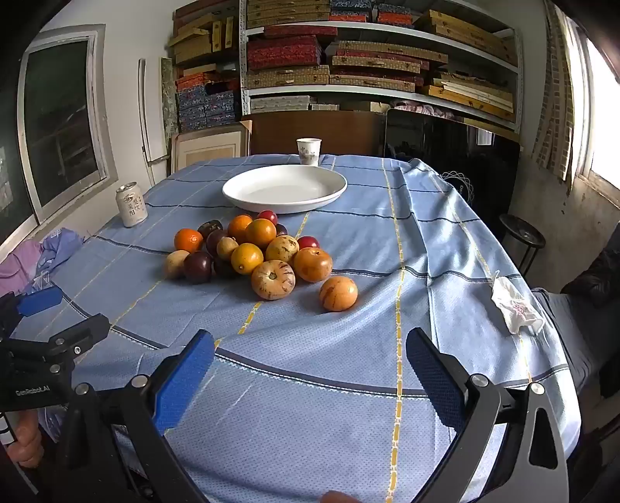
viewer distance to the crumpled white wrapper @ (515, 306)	21.7 cm
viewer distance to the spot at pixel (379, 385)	17.3 cm
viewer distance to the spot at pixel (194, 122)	144.6 cm
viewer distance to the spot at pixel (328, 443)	13.3 cm
